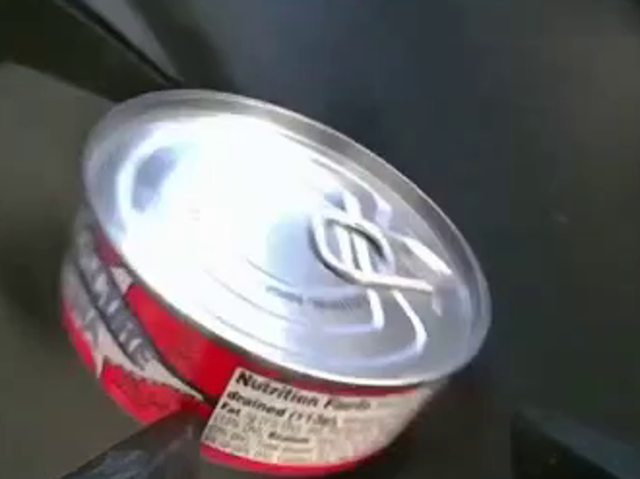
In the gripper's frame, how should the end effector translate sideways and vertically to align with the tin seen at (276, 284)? Left 16 mm, up 21 mm.
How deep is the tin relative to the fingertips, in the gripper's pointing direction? Roughly 19 mm.
